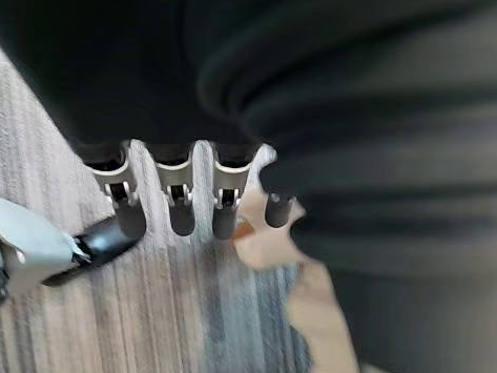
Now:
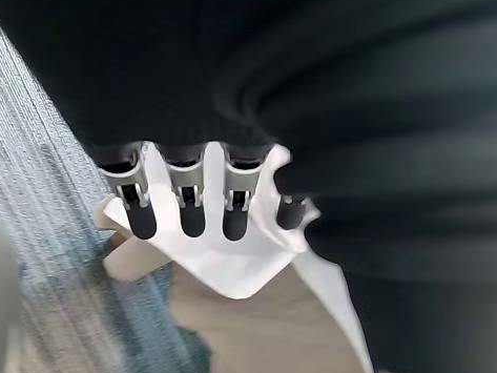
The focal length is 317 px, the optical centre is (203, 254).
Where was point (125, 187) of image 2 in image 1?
on the gripper
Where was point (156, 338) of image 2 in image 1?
[239, 334]
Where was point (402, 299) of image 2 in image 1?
on the gripper
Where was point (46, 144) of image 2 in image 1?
hidden
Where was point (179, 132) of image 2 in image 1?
on the gripper
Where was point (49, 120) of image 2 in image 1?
hidden
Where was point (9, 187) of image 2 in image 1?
hidden
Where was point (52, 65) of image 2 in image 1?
on the gripper
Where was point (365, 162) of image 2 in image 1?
on the gripper
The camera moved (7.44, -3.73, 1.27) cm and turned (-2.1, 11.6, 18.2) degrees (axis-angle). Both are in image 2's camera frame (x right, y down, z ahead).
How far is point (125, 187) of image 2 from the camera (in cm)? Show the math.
In image 1: it moves with the camera, so can't triangulate
Depth ≈ 13.5 cm
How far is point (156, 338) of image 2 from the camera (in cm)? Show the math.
In image 1: (239, 334)
Lens distortion: small
Corrected for the turn = (239, 334) rotated by (2.1, -11.6, -18.2) degrees = (197, 316)
Parallax in x = 197 - 156 = 41 px
Pixels from centre = 197 - 203 = -6 px
Depth = (focal length · move right - pixels from centre · move ahead) / parallax = (317 · 7.44 - (-6) · 1.27) / 41 = (2358.48 - (-7.62)) / 41 = 2366.1 / 41 = 57.7 cm
